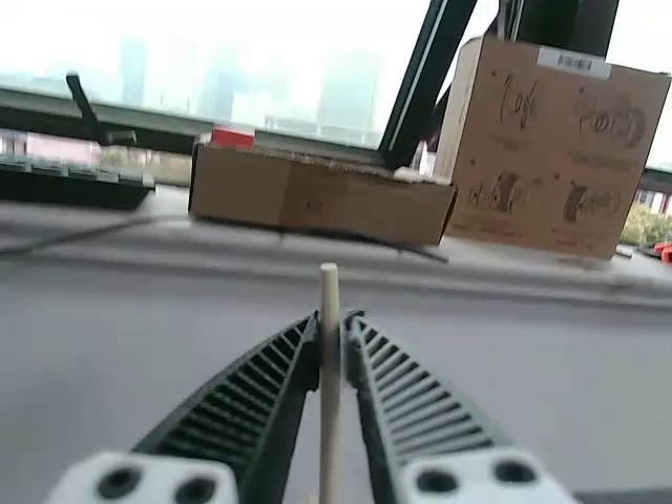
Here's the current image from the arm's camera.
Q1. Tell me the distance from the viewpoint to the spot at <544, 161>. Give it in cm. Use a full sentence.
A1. The range from the camera to the spot at <544, 161> is 44.4 cm.

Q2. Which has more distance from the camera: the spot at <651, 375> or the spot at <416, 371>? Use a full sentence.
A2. Between the spot at <416, 371> and the spot at <651, 375>, the one lying at greater depth is the spot at <651, 375>.

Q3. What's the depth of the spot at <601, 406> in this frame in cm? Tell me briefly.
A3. The spot at <601, 406> is at a depth of 49.6 cm.

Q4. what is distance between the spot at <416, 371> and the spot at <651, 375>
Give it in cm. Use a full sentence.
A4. The spot at <416, 371> and the spot at <651, 375> are 52.5 cm apart.

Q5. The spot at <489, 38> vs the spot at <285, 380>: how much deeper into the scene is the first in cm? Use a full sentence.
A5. The depth offset of the spot at <489, 38> relative to the spot at <285, 380> is 31.4 cm.

